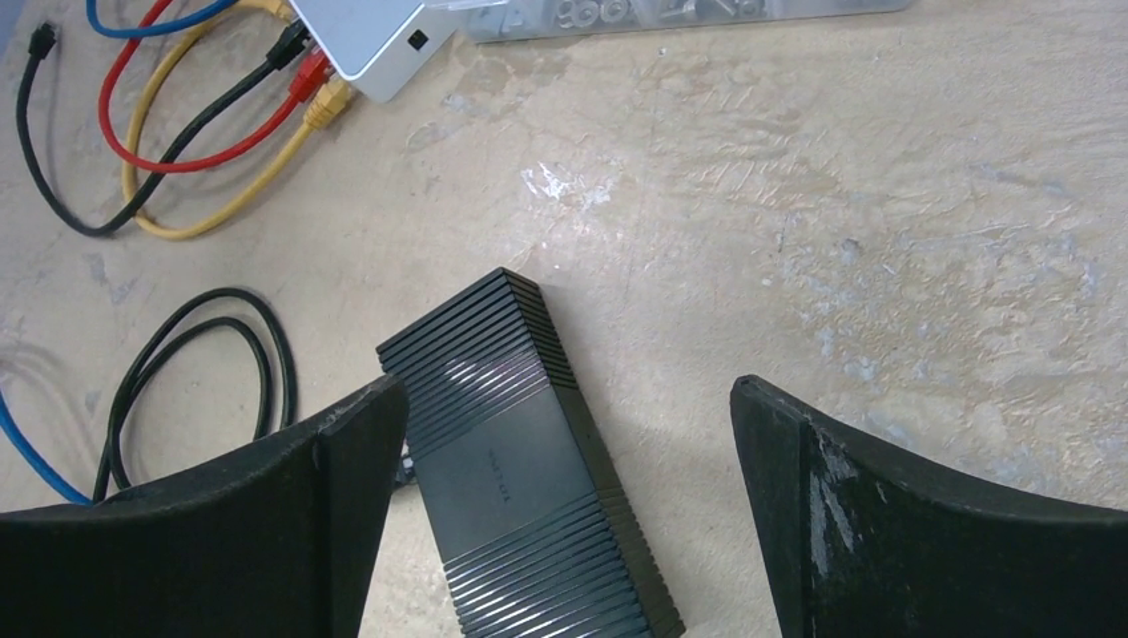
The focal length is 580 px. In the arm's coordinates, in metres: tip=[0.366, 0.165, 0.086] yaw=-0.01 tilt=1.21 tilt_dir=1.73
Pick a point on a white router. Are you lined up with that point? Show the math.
White router: pixel (382, 36)
Going straight down, the gripper lands at: (649, 461)
Offset right in the picture ≈ -0.111 m
Offset up in the picture ≈ 0.206 m
Picture right, in the arm's axes = (cos(yaw), sin(yaw)) = (cos(-0.01), sin(-0.01)) = (1.000, -0.010)
Picture up, in the arm's axes = (-sin(yaw), cos(yaw)) = (0.010, 1.000)
Move = offset right × picture right + offset up × picture up = -0.111 × (1.000, -0.010) + 0.206 × (0.010, 1.000) = (-0.109, 0.207) m
New position = tip + move = (0.366, 0.165) + (-0.109, 0.207) = (0.257, 0.372) m
Length of the move = √((-0.109)² + 0.207²) = 0.234 m
Lined up (within 0.02 m)? 0.234 ≥ 0.02, so no
